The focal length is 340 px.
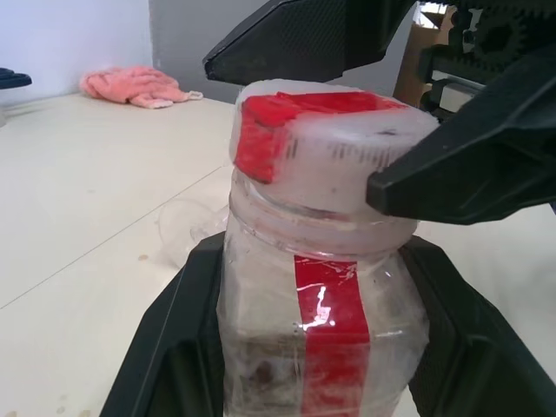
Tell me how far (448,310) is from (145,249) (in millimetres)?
252

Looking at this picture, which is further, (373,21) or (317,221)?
(373,21)

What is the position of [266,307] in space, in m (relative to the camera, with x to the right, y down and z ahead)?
(-0.002, 0.017, 0.060)

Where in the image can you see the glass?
(188, 230)

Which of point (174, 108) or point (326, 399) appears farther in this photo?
point (174, 108)

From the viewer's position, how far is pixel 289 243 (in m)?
0.062

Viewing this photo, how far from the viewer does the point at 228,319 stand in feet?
0.199

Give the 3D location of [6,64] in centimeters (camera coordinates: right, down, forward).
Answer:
(-42.7, -23.1, 52.9)

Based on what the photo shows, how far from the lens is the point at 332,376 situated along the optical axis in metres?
0.061

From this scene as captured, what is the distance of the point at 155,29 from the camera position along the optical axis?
2.434 feet

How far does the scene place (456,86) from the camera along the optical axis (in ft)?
0.344

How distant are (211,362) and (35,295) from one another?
0.734 ft

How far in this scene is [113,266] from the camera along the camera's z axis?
0.832 feet

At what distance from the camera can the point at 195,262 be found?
71 mm

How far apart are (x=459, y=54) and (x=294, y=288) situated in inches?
3.52

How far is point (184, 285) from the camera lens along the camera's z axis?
6.7 cm

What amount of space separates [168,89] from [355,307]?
2.232ft

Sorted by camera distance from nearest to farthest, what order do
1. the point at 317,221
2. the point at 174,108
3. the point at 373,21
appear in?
1. the point at 317,221
2. the point at 373,21
3. the point at 174,108
